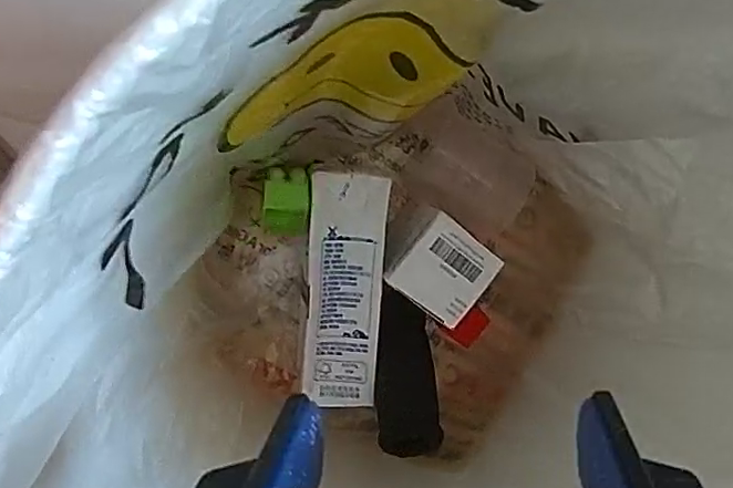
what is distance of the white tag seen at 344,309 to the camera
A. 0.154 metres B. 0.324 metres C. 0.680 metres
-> B
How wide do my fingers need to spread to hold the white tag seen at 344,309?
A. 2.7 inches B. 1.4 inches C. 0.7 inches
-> B
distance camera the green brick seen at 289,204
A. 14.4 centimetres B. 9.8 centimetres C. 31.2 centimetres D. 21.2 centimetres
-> C
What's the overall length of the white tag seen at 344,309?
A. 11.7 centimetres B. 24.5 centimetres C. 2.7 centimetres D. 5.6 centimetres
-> A
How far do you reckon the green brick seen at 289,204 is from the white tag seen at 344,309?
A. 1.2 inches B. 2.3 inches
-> B
